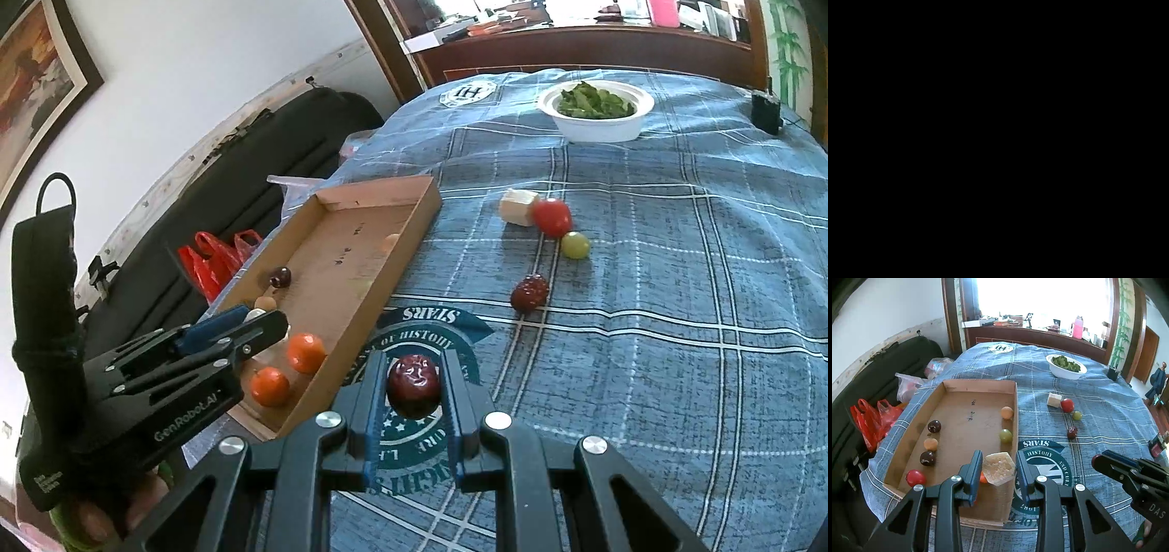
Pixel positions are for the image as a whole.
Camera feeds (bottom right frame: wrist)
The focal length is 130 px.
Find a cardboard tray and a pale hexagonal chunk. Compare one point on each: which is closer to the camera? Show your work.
Cardboard tray: pixel (979, 386), depth ≈ 32.5 cm
Pale hexagonal chunk: pixel (999, 469), depth ≈ 10.9 cm
Compare the depths: 10.9 < 32.5
Closer to the camera: pale hexagonal chunk
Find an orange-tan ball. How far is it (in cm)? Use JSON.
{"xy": [930, 444], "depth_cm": 20.2}
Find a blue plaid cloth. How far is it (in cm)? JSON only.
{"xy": [1095, 409], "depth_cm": 28.6}
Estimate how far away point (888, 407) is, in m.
0.549
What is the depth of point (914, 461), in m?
0.198
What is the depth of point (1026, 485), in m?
0.074
